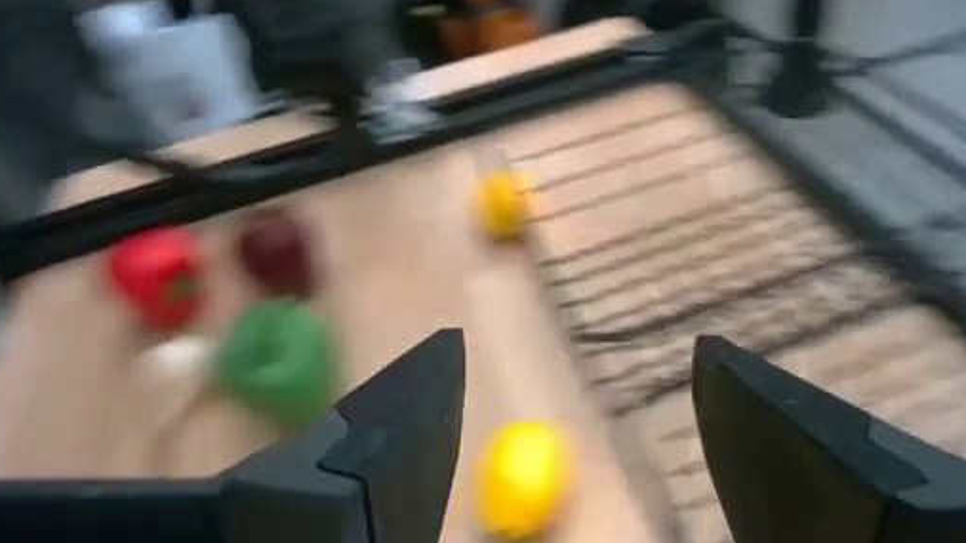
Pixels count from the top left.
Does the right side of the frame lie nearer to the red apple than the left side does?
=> no
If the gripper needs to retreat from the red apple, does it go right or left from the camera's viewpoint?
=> right
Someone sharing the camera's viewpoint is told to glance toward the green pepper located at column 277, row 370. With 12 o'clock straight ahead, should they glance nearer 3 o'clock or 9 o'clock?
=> 9 o'clock
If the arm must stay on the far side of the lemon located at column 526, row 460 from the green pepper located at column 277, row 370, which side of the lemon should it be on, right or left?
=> right
